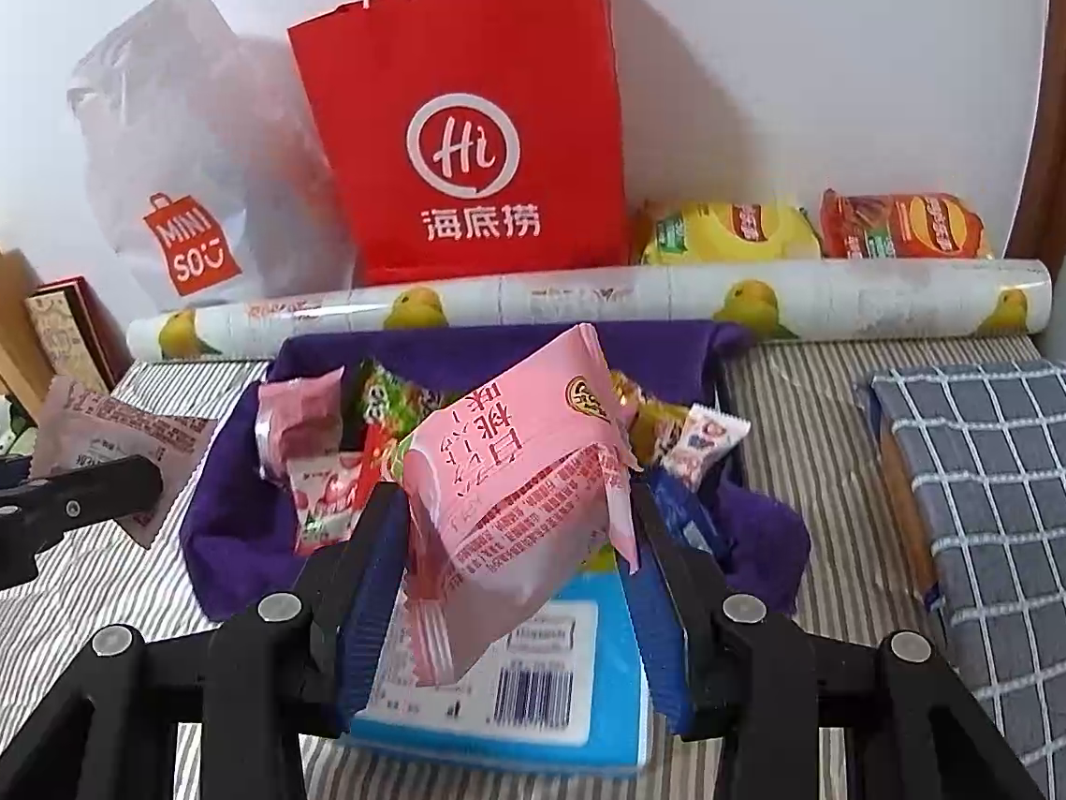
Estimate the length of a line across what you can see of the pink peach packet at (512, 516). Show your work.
Physical size ≈ 4.8 cm
Edge pixels: (446, 407), (557, 589)
Size in pixels = √((557 - 446)² + (589 - 407)²) = 213 px
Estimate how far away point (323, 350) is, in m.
0.452
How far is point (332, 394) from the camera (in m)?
0.359
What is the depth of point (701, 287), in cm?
39.6
